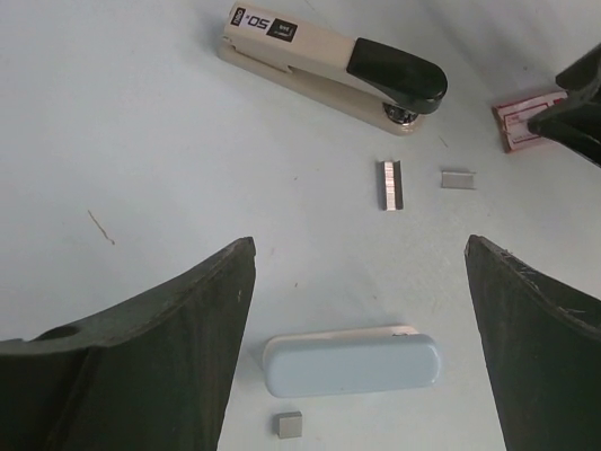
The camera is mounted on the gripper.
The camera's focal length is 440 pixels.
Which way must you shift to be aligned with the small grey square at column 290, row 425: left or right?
Left.
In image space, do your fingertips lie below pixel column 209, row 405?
No.
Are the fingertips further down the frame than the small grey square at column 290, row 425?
No.
